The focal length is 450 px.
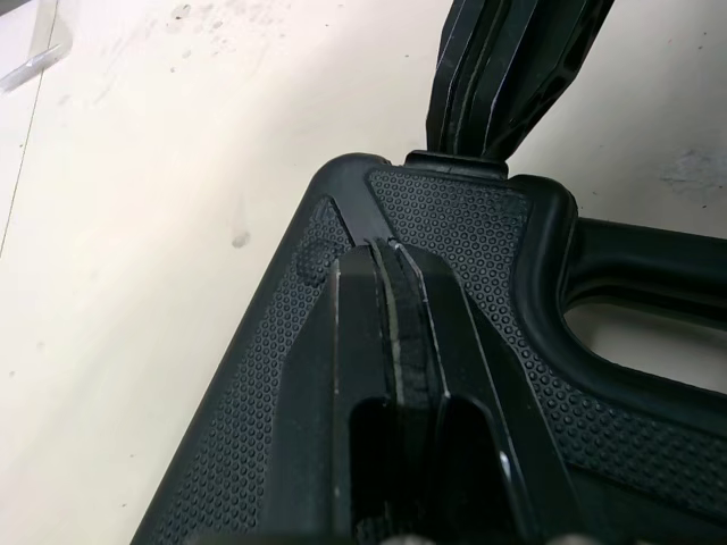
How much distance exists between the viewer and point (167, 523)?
0.084 metres

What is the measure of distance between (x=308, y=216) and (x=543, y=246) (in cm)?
5.8

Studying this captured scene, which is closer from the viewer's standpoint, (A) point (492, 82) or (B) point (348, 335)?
(B) point (348, 335)

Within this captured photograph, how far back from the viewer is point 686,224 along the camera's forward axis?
0.146 m

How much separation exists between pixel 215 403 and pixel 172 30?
318mm

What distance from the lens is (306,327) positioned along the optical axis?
69mm

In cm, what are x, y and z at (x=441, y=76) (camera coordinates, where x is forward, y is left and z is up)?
(10.3, -1.8, 4.5)

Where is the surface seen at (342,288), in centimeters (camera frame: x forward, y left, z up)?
(7.1, 0.3, -0.3)

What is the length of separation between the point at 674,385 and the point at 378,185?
0.238 feet

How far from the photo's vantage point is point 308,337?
0.066 metres

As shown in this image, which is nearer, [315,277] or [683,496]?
[683,496]

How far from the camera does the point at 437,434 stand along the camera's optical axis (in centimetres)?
5.7

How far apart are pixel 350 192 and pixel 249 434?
2.39 inches

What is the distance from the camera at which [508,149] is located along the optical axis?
11.0cm

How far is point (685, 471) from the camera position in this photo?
6.4 cm

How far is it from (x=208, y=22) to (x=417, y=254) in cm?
30.8

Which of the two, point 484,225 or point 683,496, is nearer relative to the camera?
point 683,496

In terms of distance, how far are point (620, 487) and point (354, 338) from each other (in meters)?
0.046

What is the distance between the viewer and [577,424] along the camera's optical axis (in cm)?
7.2

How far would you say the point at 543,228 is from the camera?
9.1 centimetres

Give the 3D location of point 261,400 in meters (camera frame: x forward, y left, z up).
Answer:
(0.090, 0.021, -0.026)
